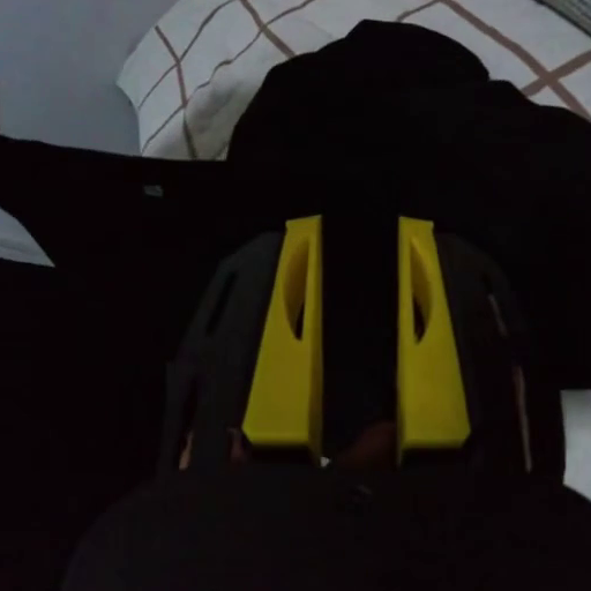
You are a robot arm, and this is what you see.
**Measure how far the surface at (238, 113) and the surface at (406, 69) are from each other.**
0.34 metres

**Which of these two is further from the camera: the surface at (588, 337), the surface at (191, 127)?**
the surface at (191, 127)

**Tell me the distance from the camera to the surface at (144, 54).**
0.85 metres

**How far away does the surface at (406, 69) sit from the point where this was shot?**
0.30 metres

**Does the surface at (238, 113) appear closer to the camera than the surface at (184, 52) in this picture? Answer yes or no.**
yes

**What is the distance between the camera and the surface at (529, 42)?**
0.26 metres

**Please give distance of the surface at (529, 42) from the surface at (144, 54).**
1.10 metres

